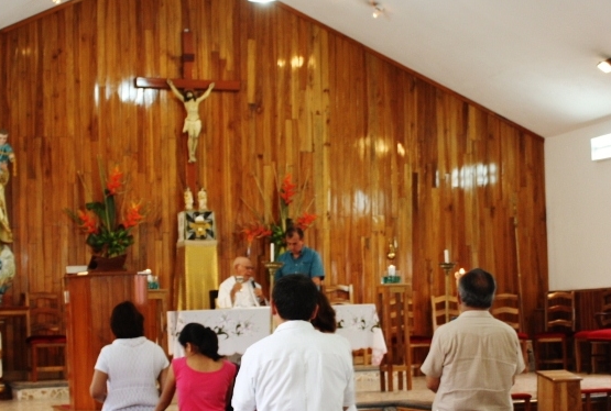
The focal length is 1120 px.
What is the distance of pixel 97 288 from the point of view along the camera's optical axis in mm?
7986

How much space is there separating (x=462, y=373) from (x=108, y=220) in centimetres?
774

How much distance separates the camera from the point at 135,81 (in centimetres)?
1243

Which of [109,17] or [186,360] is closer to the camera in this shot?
[186,360]

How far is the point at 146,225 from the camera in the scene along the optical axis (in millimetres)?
12241

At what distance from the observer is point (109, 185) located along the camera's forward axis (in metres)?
12.0

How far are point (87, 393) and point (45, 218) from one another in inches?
165

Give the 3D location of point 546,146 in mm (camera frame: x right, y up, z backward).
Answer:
(2984, 726, -13910)

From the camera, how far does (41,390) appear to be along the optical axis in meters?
10.4

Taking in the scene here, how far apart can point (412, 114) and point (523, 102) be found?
1.31 meters

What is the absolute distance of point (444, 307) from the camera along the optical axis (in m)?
12.9

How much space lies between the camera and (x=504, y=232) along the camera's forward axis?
13.7 meters

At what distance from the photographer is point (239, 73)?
12.9 metres

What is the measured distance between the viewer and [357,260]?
512 inches

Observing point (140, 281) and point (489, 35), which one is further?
point (489, 35)

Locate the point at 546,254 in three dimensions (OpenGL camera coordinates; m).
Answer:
(2.98, -0.61, -13.83)

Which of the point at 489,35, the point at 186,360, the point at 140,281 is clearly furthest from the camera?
the point at 489,35

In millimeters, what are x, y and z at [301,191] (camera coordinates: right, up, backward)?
(-50, 156, -12889)

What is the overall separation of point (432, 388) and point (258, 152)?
8627mm

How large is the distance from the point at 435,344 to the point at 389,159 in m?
8.94

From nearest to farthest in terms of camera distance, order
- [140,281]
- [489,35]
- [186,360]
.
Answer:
[186,360], [140,281], [489,35]

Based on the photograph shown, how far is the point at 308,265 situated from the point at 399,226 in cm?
398

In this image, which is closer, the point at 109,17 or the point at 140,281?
the point at 140,281
